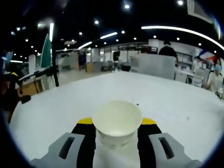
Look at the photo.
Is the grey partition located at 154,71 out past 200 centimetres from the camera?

nope

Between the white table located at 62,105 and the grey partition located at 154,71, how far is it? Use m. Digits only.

0.850

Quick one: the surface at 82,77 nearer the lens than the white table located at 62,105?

nope

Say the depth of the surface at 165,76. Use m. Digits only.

0.664

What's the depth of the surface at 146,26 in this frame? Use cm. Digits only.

230.4

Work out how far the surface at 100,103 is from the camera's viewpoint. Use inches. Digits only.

10.5

